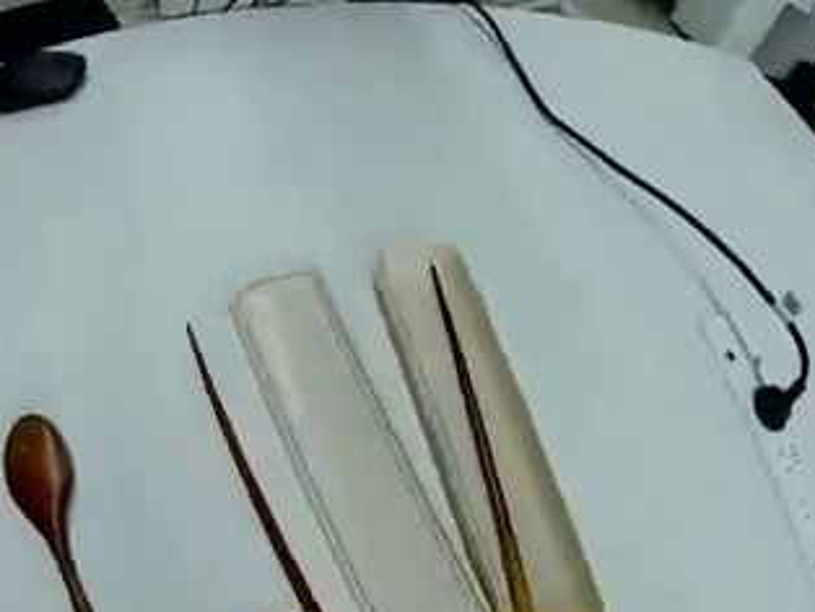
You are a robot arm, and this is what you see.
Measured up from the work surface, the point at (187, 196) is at zero centimetres.
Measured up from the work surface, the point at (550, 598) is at two centimetres.
